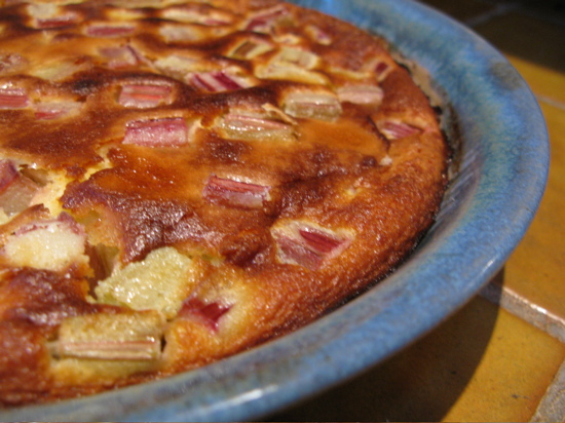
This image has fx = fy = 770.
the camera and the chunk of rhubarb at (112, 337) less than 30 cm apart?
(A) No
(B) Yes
(B)
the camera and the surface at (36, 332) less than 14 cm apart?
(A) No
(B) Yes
(A)
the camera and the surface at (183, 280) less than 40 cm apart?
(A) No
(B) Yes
(B)
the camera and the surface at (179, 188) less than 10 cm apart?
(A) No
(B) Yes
(A)
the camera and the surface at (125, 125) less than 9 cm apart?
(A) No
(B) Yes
(A)
